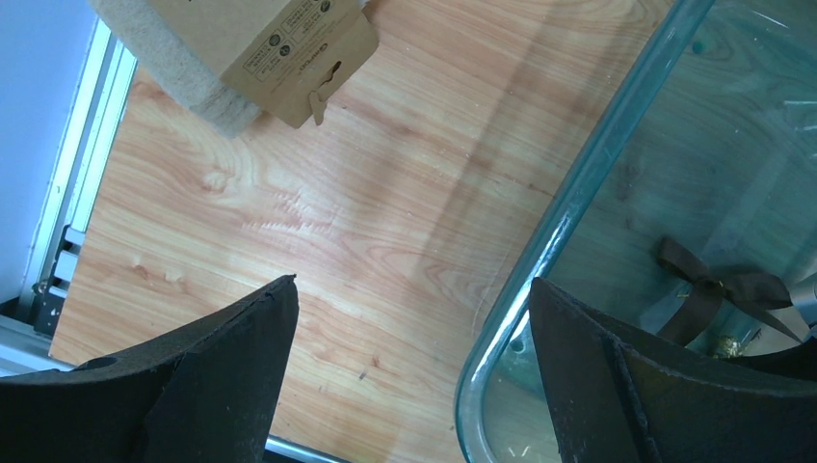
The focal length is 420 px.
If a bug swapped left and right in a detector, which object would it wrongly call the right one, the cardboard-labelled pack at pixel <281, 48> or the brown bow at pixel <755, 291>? the cardboard-labelled pack
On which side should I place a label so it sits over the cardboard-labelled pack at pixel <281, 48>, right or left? left
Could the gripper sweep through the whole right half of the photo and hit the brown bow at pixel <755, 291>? yes
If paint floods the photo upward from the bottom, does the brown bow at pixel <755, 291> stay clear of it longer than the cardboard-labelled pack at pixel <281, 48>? no
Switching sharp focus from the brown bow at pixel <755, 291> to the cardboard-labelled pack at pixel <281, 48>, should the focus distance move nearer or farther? nearer
